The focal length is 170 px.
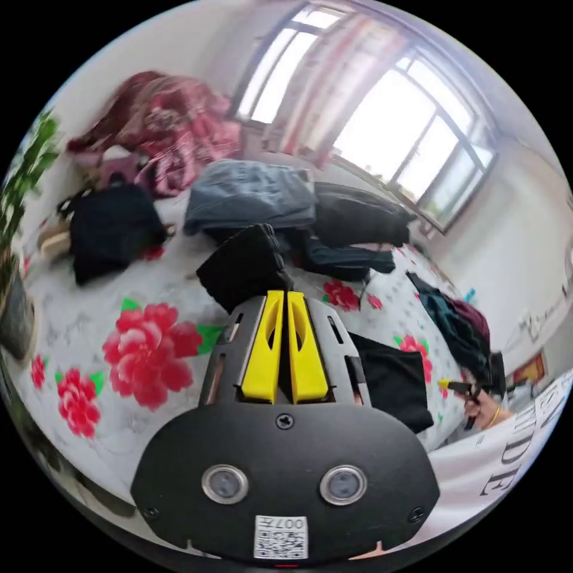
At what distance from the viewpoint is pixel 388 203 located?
475 millimetres

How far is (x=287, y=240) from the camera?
1.460 feet

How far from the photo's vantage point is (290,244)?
0.450 metres
